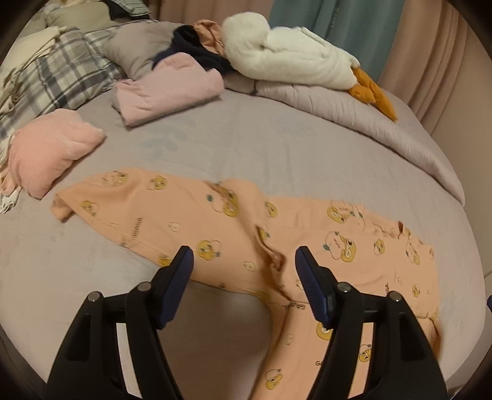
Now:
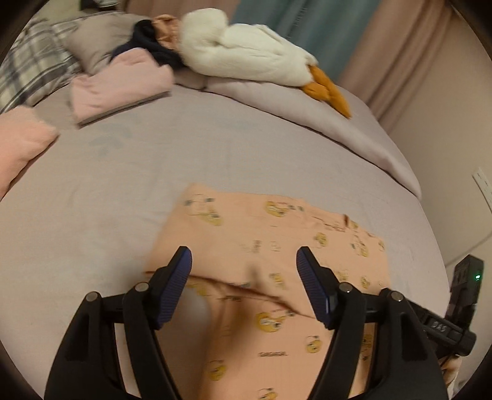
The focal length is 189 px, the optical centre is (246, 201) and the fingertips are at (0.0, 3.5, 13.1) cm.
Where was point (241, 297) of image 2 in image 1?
[305, 304]
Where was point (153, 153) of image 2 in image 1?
[212, 156]
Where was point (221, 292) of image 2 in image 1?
[286, 299]
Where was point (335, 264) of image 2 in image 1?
[390, 272]
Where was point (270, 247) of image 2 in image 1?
[332, 254]
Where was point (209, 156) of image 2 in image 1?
[270, 160]
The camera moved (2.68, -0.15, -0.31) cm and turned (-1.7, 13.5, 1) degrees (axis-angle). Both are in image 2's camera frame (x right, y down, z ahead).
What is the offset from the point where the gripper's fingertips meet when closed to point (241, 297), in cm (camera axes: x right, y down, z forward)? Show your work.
Match in image 1: (305, 304)
Lens distortion: too large to triangulate
Depth ≈ 18.4 cm
Right of the camera ≈ -0.5 cm
Down from the camera ≈ 10.3 cm
From the fingertips = (right, down, depth) − fingertips = (-0.5, 10.3, 18.4) − (0.0, 3.5, 13.1) = (-0.5, 6.8, 5.3) cm
Between the fingers? no
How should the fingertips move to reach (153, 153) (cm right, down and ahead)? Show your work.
Match in image 1: (212, 156)
Lens distortion: too large to triangulate
Depth ≈ 27.0 cm
Right of the camera ≈ -14.9 cm
Down from the camera ≈ -7.7 cm
From the fingertips = (right, down, depth) − fingertips = (-14.9, -7.7, 27.0) − (0.0, 3.5, 13.1) = (-14.9, -11.2, 13.9) cm
Between the fingers? no
